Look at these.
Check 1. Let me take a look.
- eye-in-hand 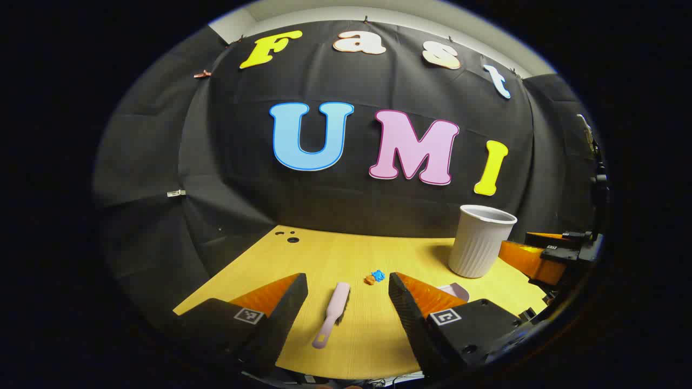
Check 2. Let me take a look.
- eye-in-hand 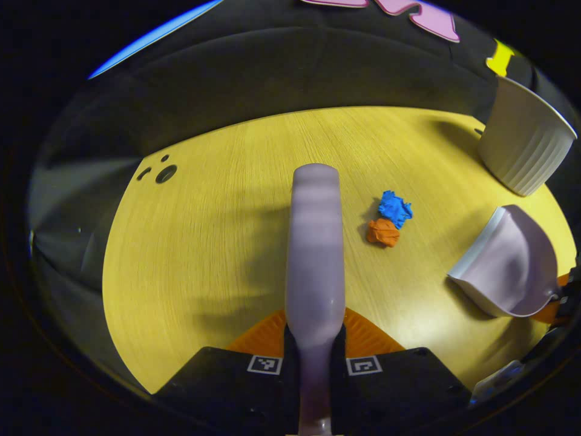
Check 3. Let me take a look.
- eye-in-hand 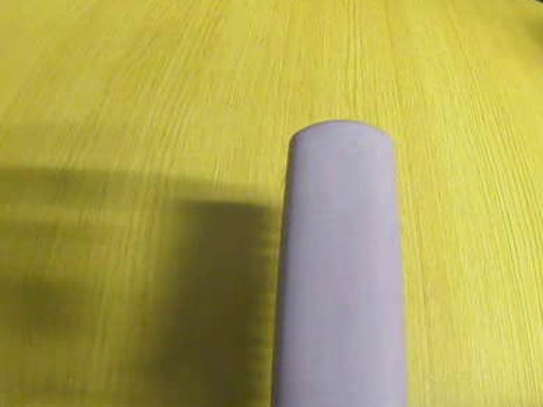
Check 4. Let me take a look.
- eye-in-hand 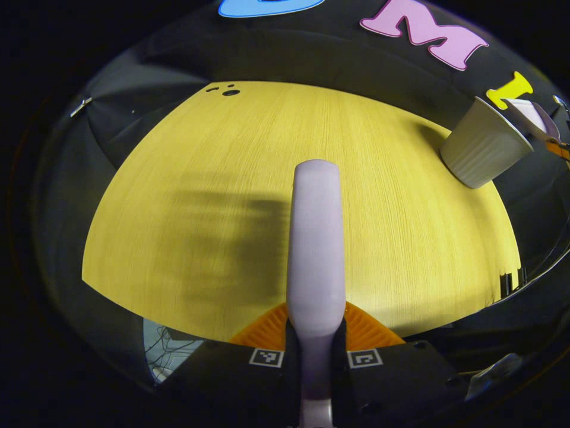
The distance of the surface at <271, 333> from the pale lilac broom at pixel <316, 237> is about 2.8in.
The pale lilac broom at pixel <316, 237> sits 4.5in from the camera.
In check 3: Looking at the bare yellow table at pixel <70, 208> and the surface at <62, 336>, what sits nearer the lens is the surface at <62, 336>.
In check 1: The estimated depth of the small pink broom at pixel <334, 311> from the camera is 12.2in.
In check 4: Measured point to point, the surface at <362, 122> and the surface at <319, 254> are 13.3in apart.
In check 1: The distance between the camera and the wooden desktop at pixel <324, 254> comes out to 24.8in.
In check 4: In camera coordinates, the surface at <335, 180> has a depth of 5.3in.
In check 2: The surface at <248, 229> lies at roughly 9.1in from the camera.
